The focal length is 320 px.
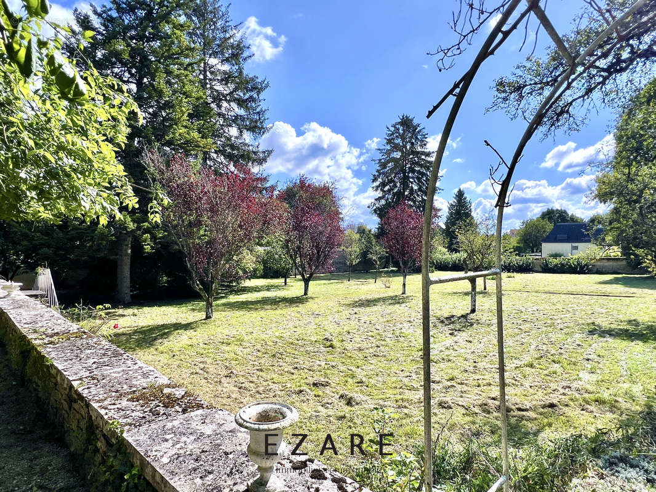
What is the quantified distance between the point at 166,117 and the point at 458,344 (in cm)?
1122

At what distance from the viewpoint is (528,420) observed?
10.7 ft

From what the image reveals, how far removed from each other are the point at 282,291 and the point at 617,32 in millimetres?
13551

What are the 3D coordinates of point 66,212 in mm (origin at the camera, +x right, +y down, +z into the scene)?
(-3278, -421, 4027)

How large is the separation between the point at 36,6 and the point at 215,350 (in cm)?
544

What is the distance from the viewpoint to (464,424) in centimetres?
320

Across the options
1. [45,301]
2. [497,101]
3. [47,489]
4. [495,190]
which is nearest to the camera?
[495,190]

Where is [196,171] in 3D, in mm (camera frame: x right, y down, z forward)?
(-3612, -2029, 8781)

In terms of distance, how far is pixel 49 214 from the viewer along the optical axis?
13.3ft

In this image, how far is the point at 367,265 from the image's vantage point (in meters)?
26.6

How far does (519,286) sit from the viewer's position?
45.7 feet

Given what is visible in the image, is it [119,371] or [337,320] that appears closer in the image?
[119,371]

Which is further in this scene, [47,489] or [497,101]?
[497,101]

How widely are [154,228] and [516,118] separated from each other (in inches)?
402

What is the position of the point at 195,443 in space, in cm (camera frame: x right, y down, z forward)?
(-68, 102, 165)

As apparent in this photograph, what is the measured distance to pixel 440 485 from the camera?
209cm

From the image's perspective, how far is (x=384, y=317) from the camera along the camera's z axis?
26.9 feet

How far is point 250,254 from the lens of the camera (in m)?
11.1

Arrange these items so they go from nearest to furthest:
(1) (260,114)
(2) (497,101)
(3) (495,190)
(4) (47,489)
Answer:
(3) (495,190)
(4) (47,489)
(2) (497,101)
(1) (260,114)

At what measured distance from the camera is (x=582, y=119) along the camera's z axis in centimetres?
518

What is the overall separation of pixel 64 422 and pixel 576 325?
886 cm

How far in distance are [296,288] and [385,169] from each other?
1744 cm

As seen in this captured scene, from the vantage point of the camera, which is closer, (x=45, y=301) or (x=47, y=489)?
(x=47, y=489)
